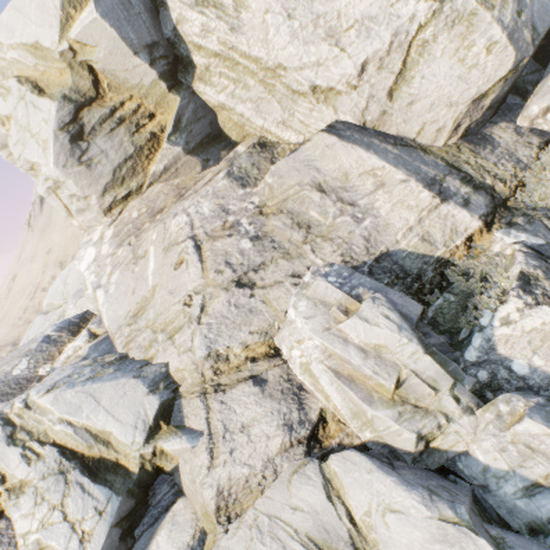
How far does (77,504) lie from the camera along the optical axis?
8.68 metres

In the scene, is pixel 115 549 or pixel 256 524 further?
pixel 115 549

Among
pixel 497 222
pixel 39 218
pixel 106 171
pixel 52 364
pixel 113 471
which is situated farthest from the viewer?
pixel 39 218

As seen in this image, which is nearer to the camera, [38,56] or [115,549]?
[115,549]

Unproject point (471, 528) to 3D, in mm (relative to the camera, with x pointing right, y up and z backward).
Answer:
(2705, -3518, -5957)

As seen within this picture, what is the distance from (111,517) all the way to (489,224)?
10.3 metres

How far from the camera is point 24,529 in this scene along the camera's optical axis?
28.3 feet

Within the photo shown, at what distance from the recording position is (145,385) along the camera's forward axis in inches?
397

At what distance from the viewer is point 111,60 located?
14455 millimetres

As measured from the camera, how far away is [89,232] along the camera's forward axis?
55.6 ft

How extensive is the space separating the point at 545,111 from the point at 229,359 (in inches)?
413

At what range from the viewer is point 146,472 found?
9.25 m

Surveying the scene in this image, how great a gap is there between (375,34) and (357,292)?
757 centimetres

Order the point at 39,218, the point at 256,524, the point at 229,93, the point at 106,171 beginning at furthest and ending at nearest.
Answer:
the point at 39,218 → the point at 106,171 → the point at 229,93 → the point at 256,524

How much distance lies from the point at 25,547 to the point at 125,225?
10137mm

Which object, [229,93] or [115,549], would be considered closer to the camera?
[115,549]

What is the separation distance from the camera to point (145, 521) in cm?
889

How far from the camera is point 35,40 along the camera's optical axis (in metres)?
15.5

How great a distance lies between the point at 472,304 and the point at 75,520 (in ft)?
30.4

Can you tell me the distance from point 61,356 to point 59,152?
22.8 feet

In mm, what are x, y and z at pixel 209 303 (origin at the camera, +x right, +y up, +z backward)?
(-1695, -761, -11191)

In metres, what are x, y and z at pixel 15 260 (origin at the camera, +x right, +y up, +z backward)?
(-35.70, 1.80, -60.28)

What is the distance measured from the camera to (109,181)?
15888 mm
